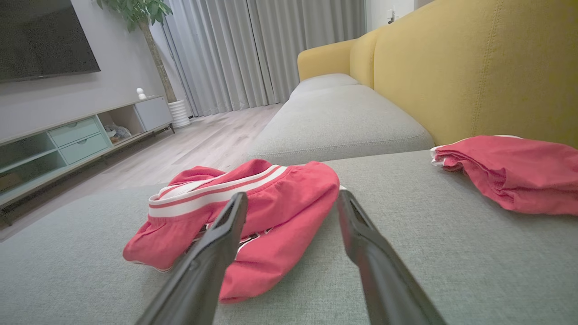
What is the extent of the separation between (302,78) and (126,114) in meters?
2.042

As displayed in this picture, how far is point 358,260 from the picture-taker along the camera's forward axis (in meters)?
0.079

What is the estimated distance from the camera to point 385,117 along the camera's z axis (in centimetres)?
67.4

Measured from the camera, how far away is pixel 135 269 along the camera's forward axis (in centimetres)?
24.6

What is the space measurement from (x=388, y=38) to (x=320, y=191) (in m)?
1.180

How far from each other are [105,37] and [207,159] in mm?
2056

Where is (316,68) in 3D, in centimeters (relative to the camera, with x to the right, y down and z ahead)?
(31.6, -132.4, 261.7)

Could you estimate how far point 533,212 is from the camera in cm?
20.1

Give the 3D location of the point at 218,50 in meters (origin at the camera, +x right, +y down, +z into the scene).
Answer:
(-1.079, -1.978, 3.346)

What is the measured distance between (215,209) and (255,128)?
7.179 ft

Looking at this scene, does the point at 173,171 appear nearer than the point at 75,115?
Yes

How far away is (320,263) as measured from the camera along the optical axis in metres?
0.209

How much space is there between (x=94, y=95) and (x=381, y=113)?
280.3 cm

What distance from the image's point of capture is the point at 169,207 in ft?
0.667

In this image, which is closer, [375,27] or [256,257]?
[256,257]

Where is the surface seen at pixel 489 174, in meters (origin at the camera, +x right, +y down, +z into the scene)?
(0.214, -0.007, 0.233)

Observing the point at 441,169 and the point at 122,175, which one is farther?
the point at 122,175

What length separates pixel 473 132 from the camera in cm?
49.6

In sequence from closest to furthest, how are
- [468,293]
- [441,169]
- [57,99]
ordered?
[468,293] < [441,169] < [57,99]

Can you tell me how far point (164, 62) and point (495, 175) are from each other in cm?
401.7

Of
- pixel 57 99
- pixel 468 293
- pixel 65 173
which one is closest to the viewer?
pixel 468 293

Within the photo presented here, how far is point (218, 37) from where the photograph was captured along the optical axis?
10.689 feet

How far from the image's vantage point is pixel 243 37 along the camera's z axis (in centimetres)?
321.7
